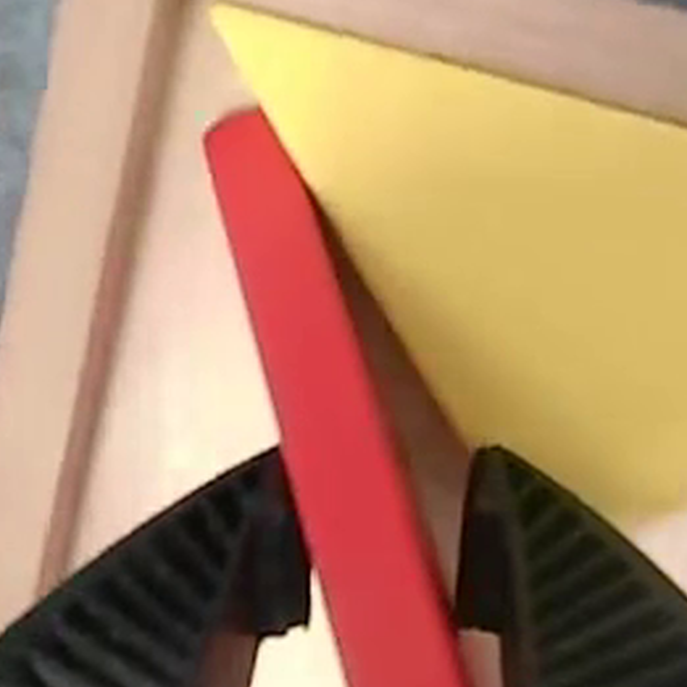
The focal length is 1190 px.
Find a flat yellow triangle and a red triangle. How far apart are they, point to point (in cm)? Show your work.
Flat yellow triangle: pixel (675, 288), depth ≈ 12.4 cm
Red triangle: pixel (335, 382), depth ≈ 11.6 cm
Difference across the image ≈ 3.6 cm
Depth difference = 12.4 − 11.6 = 0.8 cm
Distance = √(difference across the image² + depth difference²) = √(3.6² + 0.8²) = 3.7 cm
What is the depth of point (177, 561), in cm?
10.8
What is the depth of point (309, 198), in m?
0.126
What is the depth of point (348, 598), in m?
0.107
